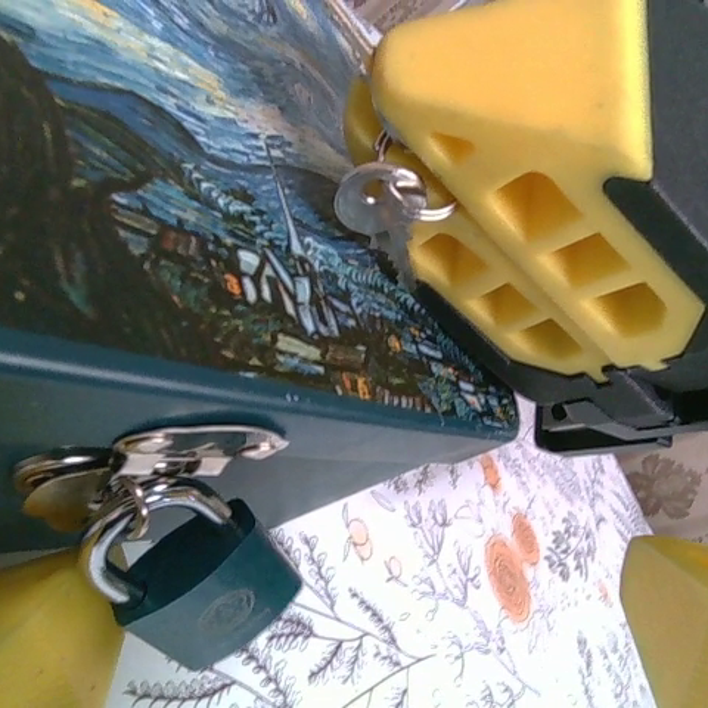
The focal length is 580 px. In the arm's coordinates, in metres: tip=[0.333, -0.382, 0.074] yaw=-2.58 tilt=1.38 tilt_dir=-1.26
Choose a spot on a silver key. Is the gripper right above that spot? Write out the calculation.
Silver key: at (384, 214)
Going straight down, the gripper lands at: (162, 646)
Offset right in the image ≈ -0.031 m (measured in the arm's xy plane; from this camera angle, the point appears right of the landing spot)
Offset up in the image ≈ 0.039 m
Image right, in the arm's axes = (cos(yaw), sin(yaw)) = (cos(-2.58), sin(-2.58)) = (-0.846, -0.533)
Image up, in the arm's axes = (-sin(yaw), cos(yaw)) = (0.533, -0.846)
Move = offset right × image right + offset up × image up = -0.031 × (-0.846, -0.533) + 0.039 × (0.533, -0.846) = (0.047, -0.016) m
Goal = tip + move = (0.333, -0.382) + (0.047, -0.016) = (0.380, -0.398) m
Length of the move = √(0.047² + (-0.016)²) = 0.050 m
Lined up (within 0.02 m)? 0.050 ≥ 0.02, so no
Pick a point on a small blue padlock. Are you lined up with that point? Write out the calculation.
Small blue padlock: at (210, 586)
Going straight down, the gripper lands at: (162, 646)
Offset right in the image ≈ -0.021 m (measured in the arm's xy plane; from this camera angle, the point appears right of the landing spot)
Offset up in the image ≈ -0.007 m (measured in the arm's xy plane; from this camera angle, the point appears above the landing spot)
Image right, in the arm's axes = (cos(yaw), sin(yaw)) = (cos(-2.58), sin(-2.58)) = (-0.846, -0.533)
Image up, in the arm's axes = (-sin(yaw), cos(yaw)) = (0.533, -0.846)
Move = offset right × image right + offset up × image up = -0.021 × (-0.846, -0.533) + (-0.007) × (0.533, -0.846) = (0.014, 0.017) m
Goal = tip + move = (0.333, -0.382) + (0.014, 0.017) = (0.347, -0.365) m
Length of the move = √(0.014² + 0.017²) = 0.022 m
Lined up (within 0.02 m)? 0.022 ≥ 0.02, so no
